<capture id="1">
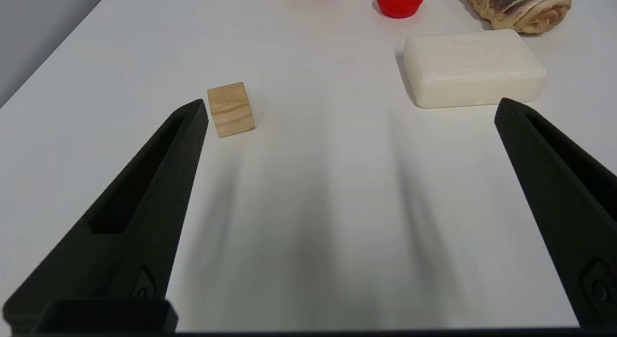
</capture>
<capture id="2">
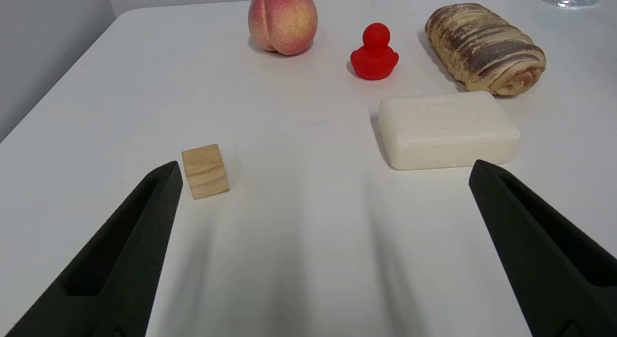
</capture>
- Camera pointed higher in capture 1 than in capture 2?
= no
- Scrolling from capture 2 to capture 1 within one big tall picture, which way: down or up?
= down
